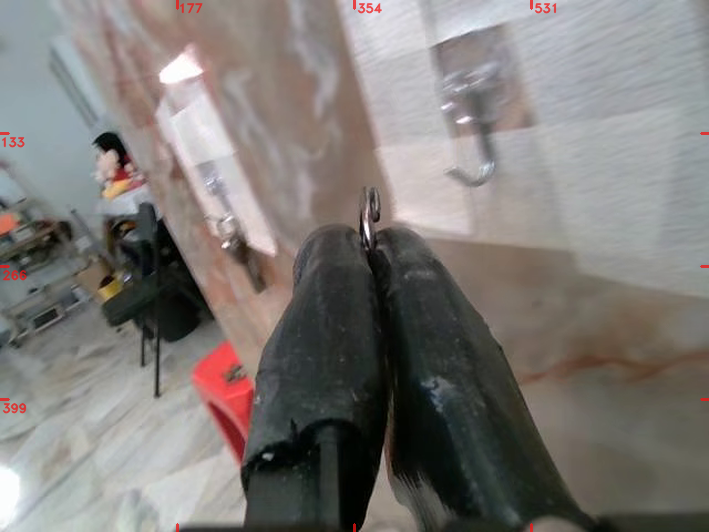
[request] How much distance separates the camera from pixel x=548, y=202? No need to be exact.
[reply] 115 millimeters
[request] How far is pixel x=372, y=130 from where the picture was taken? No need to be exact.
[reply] 157 millimeters
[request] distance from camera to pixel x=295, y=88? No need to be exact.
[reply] 187 millimeters
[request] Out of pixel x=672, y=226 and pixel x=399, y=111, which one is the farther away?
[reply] pixel x=399, y=111
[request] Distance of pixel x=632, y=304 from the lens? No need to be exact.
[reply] 110 millimeters
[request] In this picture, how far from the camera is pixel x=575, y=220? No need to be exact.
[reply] 111 millimeters
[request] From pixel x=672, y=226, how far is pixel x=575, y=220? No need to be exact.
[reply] 21 millimeters
